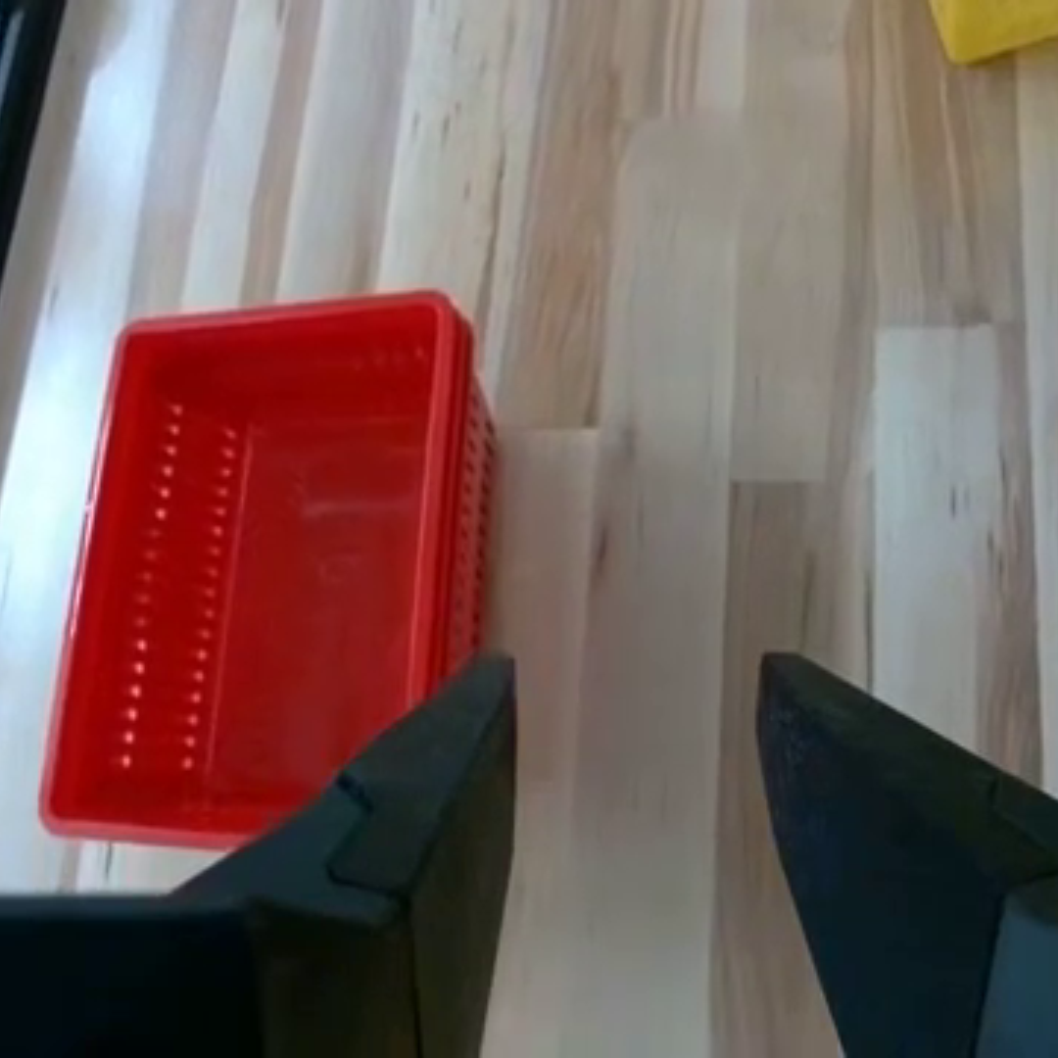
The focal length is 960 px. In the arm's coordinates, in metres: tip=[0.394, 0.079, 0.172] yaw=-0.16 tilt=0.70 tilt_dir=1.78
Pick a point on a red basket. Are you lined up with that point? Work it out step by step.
Red basket: at (277, 589)
Going straight down, the gripper lands at: (786, 776)
Gap right in the picture ≈ -0.164 m
Gap up in the picture ≈ 0.065 m
Picture right, in the arm's axes = (cos(yaw), sin(yaw)) = (cos(-0.16), sin(-0.16)) = (0.987, -0.159)
Picture up, in the arm's axes = (-sin(yaw), cos(yaw)) = (0.159, 0.987)
Move = gap right × picture right + gap up × picture up = -0.164 × (0.987, -0.159) + 0.065 × (0.159, 0.987) = (-0.152, 0.090) m
Target = tip + move = (0.394, 0.079) + (-0.152, 0.090) = (0.242, 0.169) m
Distance to move = √((-0.152)² + 0.090²) = 0.177 m
Lined up (within 0.02 m)? 0.177 ≥ 0.02, so no
